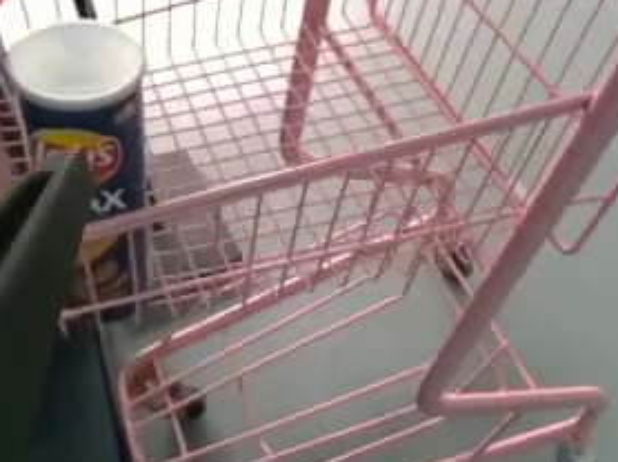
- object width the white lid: 67mm.
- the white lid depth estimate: 371mm.
